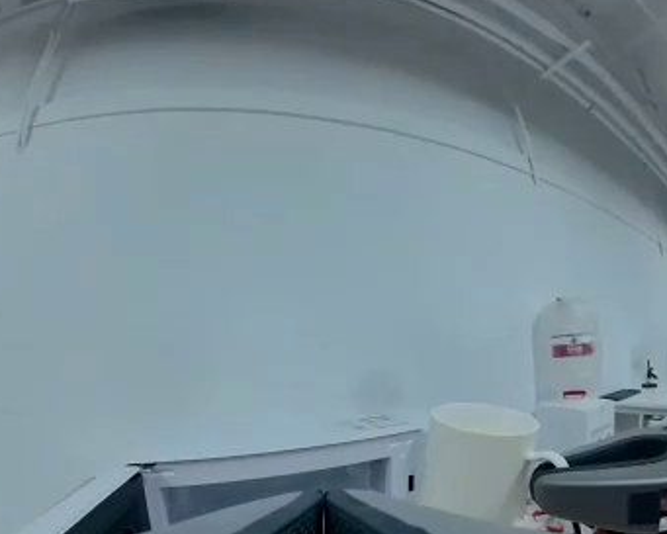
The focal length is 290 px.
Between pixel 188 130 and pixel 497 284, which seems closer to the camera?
pixel 188 130

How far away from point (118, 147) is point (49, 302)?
2.031ft

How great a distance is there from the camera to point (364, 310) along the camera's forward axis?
1048 millimetres

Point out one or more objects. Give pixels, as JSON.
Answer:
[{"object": "water jug", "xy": [566, 353]}]

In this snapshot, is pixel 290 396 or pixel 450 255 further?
pixel 450 255

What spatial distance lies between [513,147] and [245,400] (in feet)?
6.637

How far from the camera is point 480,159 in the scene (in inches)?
60.92

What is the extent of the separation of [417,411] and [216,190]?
1093 millimetres

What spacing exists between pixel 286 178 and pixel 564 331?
4.437 ft

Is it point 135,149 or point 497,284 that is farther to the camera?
point 497,284

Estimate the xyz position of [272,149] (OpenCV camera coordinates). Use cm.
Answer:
(-23.0, -46.6, 116.1)

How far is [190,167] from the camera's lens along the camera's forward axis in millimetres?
1036

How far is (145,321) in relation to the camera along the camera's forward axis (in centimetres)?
81.7

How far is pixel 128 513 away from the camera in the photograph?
0.517 feet

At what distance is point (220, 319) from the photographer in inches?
34.99

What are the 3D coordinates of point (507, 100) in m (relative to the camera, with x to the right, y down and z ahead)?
(1.197, -1.221, 1.905)

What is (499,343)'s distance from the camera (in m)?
1.206

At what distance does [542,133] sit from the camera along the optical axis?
1917mm
